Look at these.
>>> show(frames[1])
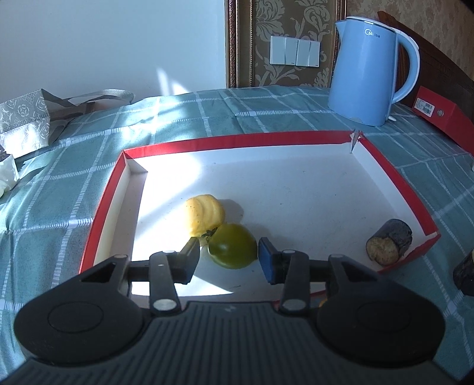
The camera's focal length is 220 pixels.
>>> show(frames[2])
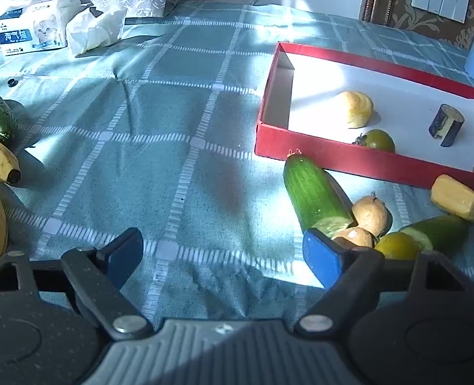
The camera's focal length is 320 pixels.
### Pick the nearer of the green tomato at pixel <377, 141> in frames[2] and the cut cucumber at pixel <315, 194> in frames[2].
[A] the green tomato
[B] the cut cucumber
B

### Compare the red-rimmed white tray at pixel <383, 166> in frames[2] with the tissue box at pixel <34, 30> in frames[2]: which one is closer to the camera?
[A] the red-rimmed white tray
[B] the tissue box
A

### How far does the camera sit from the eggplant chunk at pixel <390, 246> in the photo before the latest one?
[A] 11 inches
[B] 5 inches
B

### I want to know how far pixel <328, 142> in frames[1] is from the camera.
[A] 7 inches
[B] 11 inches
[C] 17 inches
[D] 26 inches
B

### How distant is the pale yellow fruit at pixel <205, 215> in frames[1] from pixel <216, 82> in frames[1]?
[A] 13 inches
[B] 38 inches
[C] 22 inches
C

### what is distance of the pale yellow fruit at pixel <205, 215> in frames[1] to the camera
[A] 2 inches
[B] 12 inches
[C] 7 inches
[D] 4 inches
C

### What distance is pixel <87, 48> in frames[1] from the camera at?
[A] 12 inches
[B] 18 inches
B

